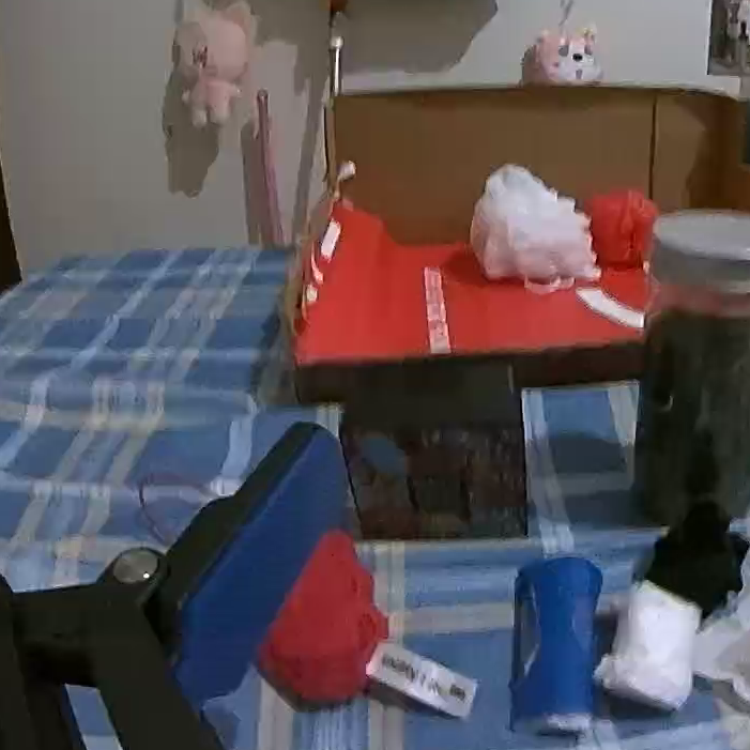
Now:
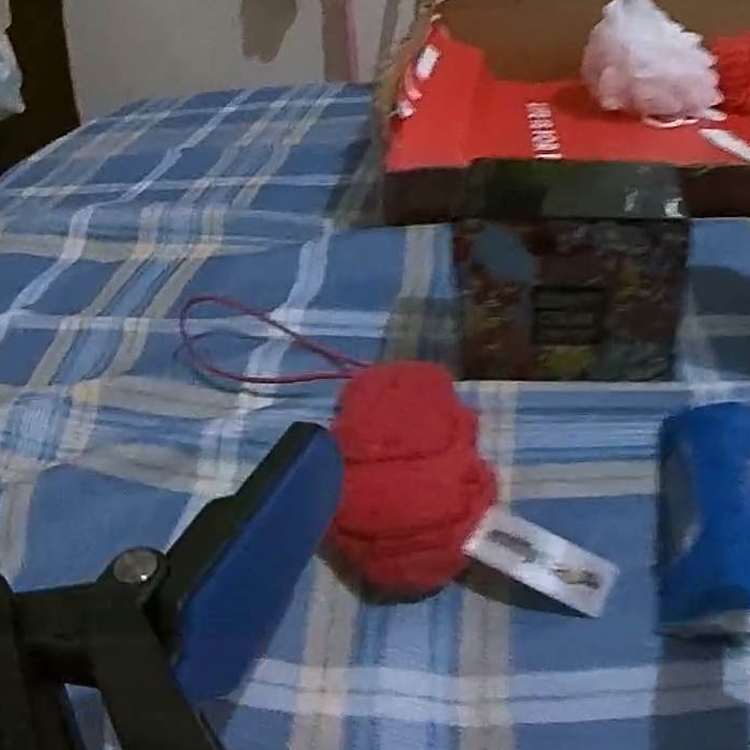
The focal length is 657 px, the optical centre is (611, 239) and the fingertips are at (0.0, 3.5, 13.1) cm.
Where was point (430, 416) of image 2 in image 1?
[336, 575]
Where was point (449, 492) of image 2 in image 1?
[351, 631]
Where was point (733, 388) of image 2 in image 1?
[576, 541]
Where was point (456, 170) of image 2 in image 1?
[350, 364]
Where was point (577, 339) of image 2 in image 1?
[448, 509]
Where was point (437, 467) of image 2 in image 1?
[342, 613]
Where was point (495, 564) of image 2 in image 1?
[388, 682]
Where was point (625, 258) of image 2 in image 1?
[474, 453]
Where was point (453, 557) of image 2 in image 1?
[357, 677]
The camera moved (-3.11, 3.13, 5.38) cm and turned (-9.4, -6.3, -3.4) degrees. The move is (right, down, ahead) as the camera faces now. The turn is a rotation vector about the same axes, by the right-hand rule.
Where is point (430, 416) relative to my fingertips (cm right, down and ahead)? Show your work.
Same point in image 1: (336, 575)
Lens distortion: too large to triangulate
Depth by eye ≈ 15.7 cm
Right of the camera ≈ -4.6 cm
Down from the camera ≈ 4.5 cm
From the fingertips = (right, down, depth) − fingertips = (-4.6, 4.5, 15.7) − (0.0, 3.5, 13.1) = (-4.6, 1.0, 2.6) cm
Between the fingers? no
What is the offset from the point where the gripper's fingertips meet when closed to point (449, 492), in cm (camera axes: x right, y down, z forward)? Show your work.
Same point in image 1: (351, 631)
Lens distortion: too large to triangulate
Depth by eye ≈ 14.0 cm
Right of the camera ≈ -3.7 cm
Down from the camera ≈ 5.8 cm
From the fingertips = (right, down, depth) − fingertips = (-3.7, 5.8, 14.0) − (0.0, 3.5, 13.1) = (-3.7, 2.3, 0.9) cm
Between the fingers? no
